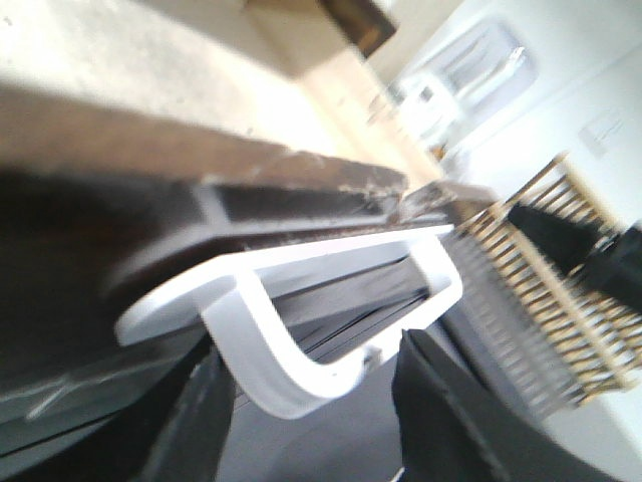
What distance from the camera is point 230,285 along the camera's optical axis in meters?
0.097

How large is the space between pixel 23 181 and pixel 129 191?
0.013 meters

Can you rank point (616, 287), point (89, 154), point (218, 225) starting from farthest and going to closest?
point (616, 287) → point (218, 225) → point (89, 154)

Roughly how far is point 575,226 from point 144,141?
414mm

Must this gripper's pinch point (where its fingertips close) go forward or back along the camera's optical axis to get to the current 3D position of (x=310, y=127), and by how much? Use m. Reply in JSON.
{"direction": "forward", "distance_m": 0.286}

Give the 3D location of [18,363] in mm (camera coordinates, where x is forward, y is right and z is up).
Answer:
(103, -63, -29)

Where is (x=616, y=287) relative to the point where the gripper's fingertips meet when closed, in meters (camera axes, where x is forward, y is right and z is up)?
(0.263, 0.224, -0.018)

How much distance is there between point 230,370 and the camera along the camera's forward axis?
98 millimetres

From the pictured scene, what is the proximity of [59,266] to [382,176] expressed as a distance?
9.3cm

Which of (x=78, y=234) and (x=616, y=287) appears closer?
(x=78, y=234)

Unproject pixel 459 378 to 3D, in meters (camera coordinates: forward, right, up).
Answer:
(0.090, 0.025, -0.028)

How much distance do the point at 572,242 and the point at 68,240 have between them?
1.364ft

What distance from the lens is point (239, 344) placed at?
0.320 ft

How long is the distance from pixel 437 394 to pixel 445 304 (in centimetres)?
11.2

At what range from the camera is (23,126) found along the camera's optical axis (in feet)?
0.179

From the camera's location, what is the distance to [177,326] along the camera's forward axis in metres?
0.107

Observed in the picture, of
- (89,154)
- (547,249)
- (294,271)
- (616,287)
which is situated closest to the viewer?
(89,154)

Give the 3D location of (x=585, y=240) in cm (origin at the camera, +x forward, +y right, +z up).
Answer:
(40.5, 21.4, -1.6)

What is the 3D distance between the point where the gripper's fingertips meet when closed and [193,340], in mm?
45

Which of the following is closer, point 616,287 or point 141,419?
point 141,419

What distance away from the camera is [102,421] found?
8.04 inches

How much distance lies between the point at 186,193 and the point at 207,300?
0.031 metres

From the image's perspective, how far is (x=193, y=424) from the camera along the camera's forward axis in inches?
3.13

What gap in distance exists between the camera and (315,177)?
10.4 centimetres

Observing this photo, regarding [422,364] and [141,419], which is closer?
[141,419]

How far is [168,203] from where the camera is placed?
0.243 feet

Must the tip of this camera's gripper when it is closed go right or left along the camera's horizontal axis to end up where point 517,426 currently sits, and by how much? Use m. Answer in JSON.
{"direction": "right", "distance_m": 0.030}
